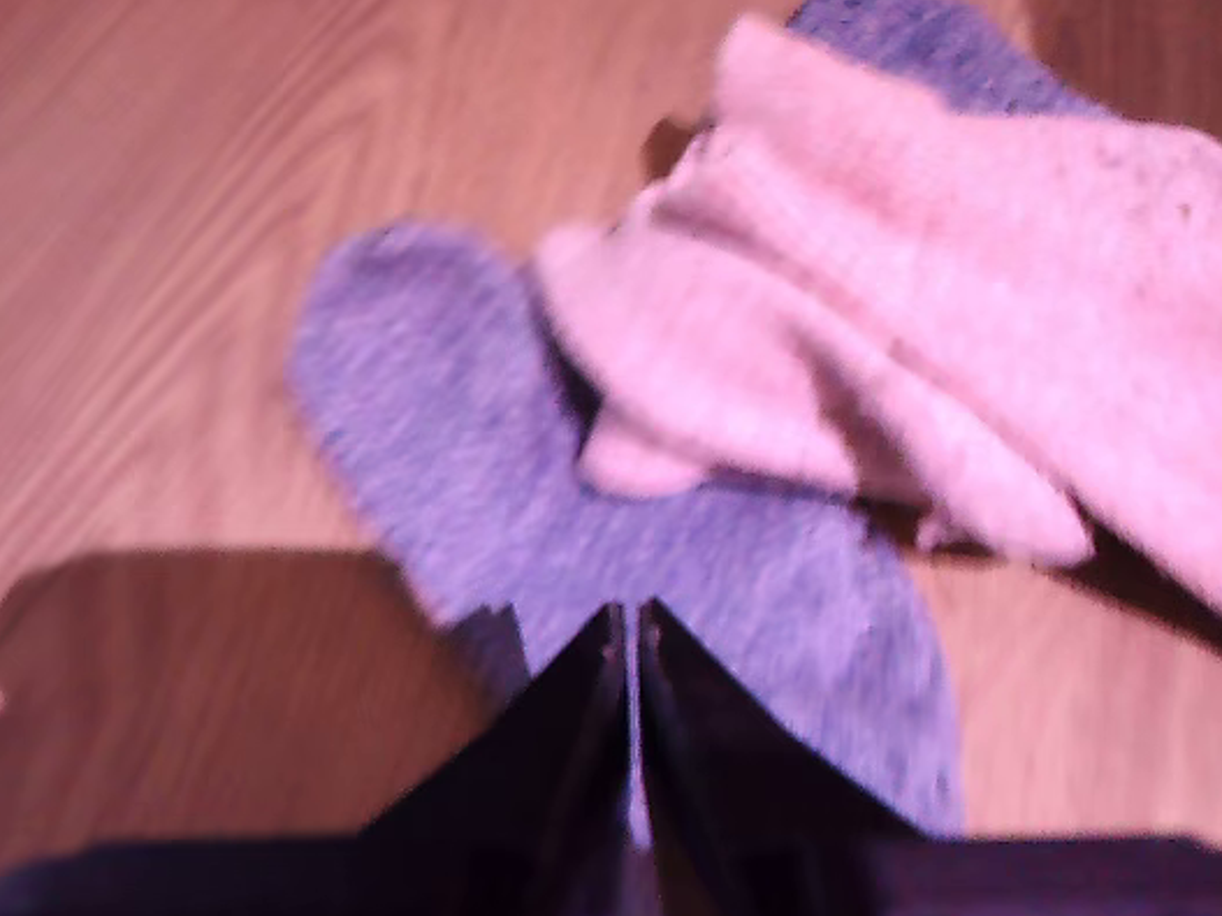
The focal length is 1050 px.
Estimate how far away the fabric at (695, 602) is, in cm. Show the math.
True size ~ 17.3 cm
Edge pixels: (302, 322), (961, 791)
Apparent size = sqrt((961 - 302)**2 + (791 - 322)**2) = 809 px
Depth = focal length * true size / apparent size = 1050 * 17.3 / 809 = 22.5 cm
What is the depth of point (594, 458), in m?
0.231
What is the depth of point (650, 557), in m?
0.234
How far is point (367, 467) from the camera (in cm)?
23.5
